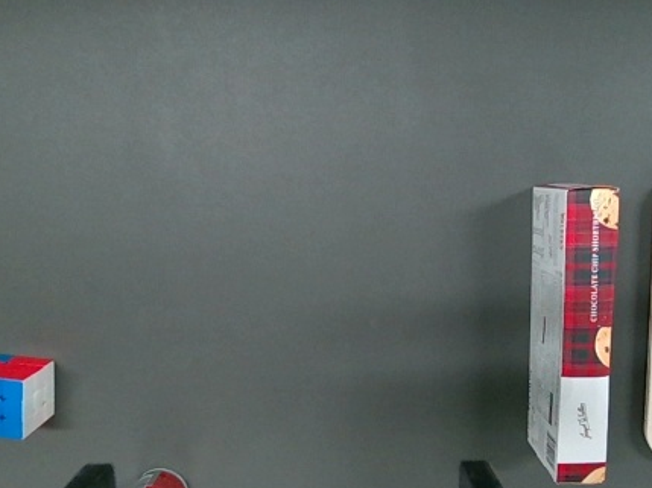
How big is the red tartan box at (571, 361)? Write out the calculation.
True span ≈ 23.4 cm
Edge pixels: (569, 482), (576, 185)
Apparent span = √((576 - 569)² + (482 - 185)²) = 297 px
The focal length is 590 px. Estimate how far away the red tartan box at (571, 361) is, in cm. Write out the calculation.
Distance = focal length × true span / apparent span = 590 × 23.4 / 297 = 46.5 cm
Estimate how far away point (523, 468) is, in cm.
55.7
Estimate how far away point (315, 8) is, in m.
0.50
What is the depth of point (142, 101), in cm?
52.0
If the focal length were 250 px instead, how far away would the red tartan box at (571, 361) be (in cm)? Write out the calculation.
Distance = focal length × true span / apparent span = 250 × 23.4 / 297 = 19.7 cm
